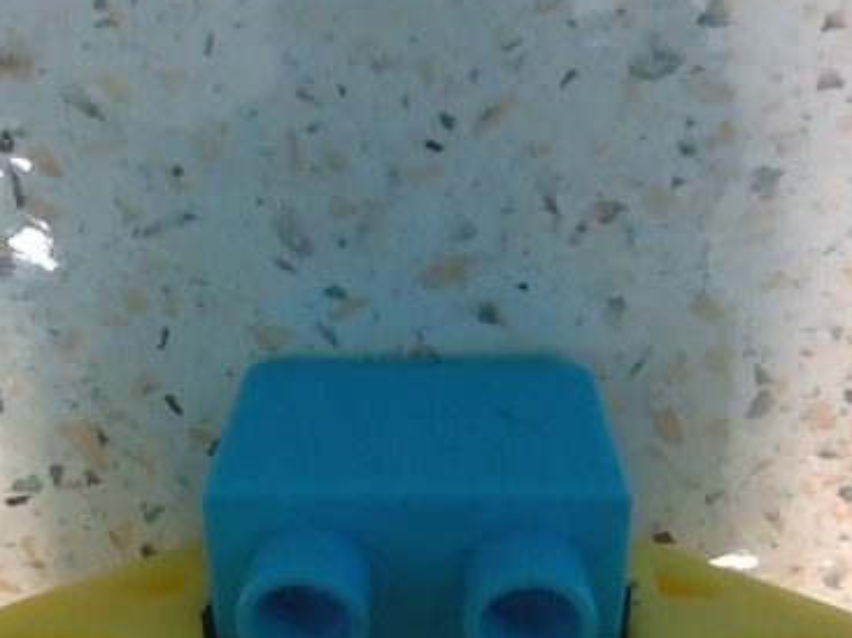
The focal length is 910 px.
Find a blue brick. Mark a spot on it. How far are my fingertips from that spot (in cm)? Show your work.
Where the fingertips would meet: at (419, 583), depth ~ 9.3 cm
Blue brick: at (420, 520), depth ~ 6.7 cm
Ahead = object depth - fingertip depth = 6.7 - 9.3 = -2.6 cm
Right of the fingertips ~ 0.0 cm
Down from the fingertips ~ -1.4 cm
Straight-line distance = sqrt(ahead**2 + right**2 + down**2) = sqrt((-2.6)**2 + 0.0**2 + (-1.4)**2) = 3.0 cm
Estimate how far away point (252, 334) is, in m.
0.08
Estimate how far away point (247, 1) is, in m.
0.07
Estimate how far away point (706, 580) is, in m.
0.08
